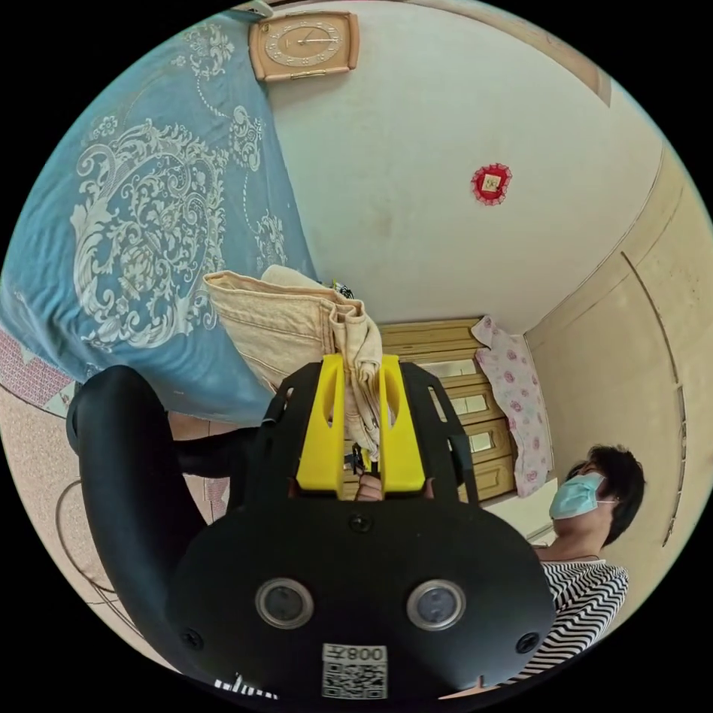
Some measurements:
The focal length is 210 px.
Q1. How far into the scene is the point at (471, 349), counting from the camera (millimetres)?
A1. approximately 2468 mm

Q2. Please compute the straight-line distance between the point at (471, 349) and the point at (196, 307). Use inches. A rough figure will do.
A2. approximately 109 in

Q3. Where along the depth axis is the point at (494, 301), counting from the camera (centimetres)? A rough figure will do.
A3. approximately 232 cm

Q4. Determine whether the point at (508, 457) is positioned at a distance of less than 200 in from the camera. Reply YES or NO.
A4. YES

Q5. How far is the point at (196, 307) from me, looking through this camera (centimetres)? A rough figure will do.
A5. approximately 38 cm

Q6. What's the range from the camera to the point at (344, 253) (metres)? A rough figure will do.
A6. approximately 1.61 m

